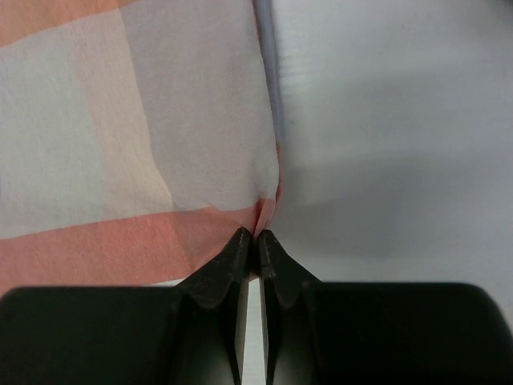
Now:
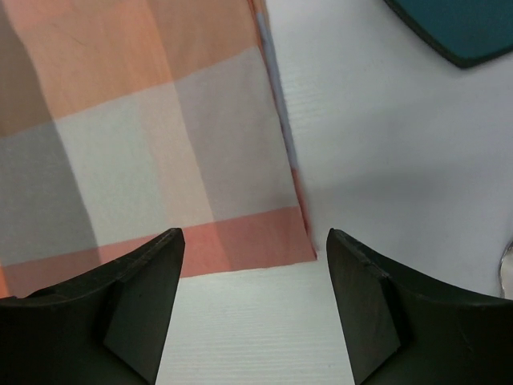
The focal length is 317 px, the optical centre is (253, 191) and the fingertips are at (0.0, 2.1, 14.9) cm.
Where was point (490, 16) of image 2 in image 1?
out of view
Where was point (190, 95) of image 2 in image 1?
[142, 29]
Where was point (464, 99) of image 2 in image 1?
out of view
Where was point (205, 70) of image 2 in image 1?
out of view
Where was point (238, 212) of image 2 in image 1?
[202, 201]
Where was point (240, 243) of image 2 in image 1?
[204, 242]
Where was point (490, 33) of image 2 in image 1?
out of view
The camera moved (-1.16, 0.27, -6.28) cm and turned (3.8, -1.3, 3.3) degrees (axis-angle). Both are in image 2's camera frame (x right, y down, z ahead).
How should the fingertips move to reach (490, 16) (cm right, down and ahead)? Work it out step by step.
In image 1: out of view, so can't triangulate
Estimated depth ≈ 17.3 cm
Right of the camera ≈ 13.1 cm
Down from the camera ≈ -9.7 cm
Offset = (right, down, depth) - fingertips = (13.1, -9.7, 17.3) - (0.0, 2.1, 14.9) = (13.1, -11.8, 2.4) cm
Between the fingers? no
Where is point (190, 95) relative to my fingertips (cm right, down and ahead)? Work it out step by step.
In image 1: (142, 29)
Lens distortion: small
Corrected for the turn = (142, 29) rotated by (-3.8, 1.3, -3.3) degrees = (145, 62)
Disparity in x = 145 - 190 = -45 px
Pixels from centre = 145 - 253 = -108 px
Depth = (focal length × move right - pixels from centre × move ahead) / disparity = (317 × (-1.16) - (-108) × (-6.28)) / (-45) = (-367.72 - 678.24) / (-45) = -1045.96 / (-45) = 23.2 cm
Right of the camera = (x - centre x) × depth / focal length = (190 - 253) × 23.2 / 317 = -4.6 cm
Down from the camera = (y - centre y) × depth / focal length = (95 - 191) × 23.2 / 317 = -7.0 cm
Offset = (right, down, depth) - fingertips = (-4.6, -7.0, 23.2) - (0.0, 2.1, 14.9) = (-4.6, -9.1, 8.3) cm
Between the fingers? no
